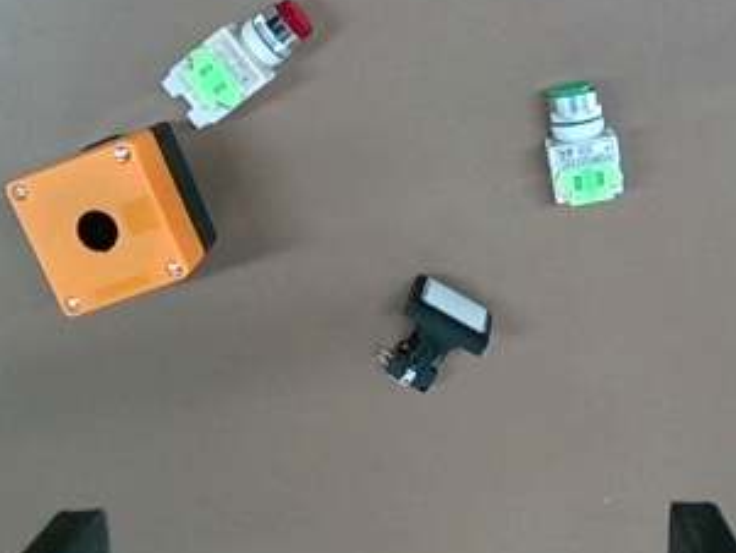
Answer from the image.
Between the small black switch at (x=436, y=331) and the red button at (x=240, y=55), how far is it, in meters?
0.184 meters
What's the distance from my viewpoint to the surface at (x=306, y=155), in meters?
0.540 meters
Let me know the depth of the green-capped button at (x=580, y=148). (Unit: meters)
0.499 meters
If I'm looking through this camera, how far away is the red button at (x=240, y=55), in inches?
19.7 inches
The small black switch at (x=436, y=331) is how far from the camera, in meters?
0.531 meters
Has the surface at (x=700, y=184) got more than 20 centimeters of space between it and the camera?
Yes
